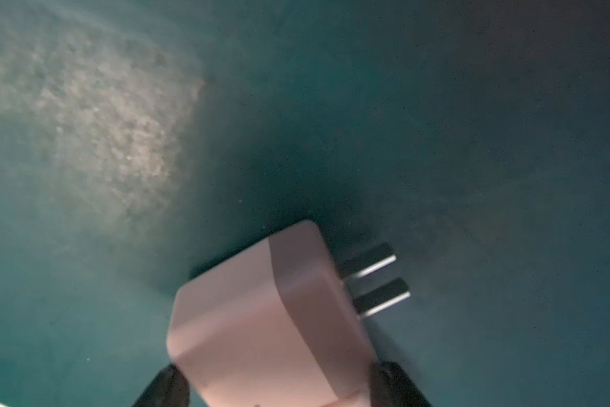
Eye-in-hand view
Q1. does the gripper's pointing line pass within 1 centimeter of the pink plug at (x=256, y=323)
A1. no

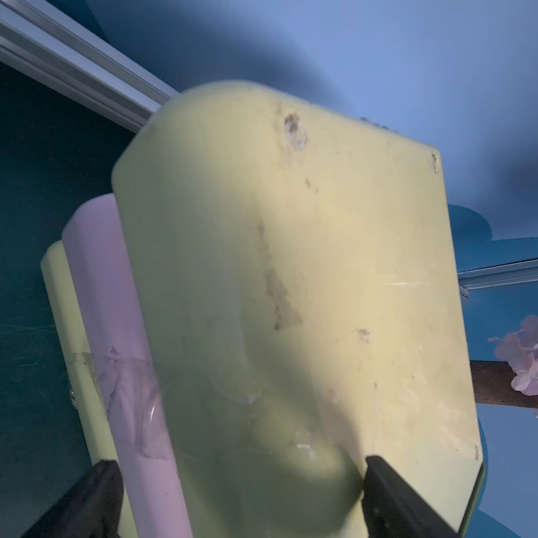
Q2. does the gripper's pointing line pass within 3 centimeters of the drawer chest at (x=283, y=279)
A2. no

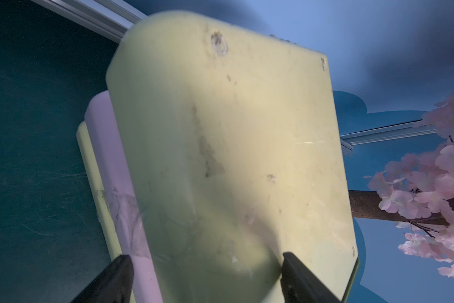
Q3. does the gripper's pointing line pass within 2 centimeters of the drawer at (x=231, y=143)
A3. no

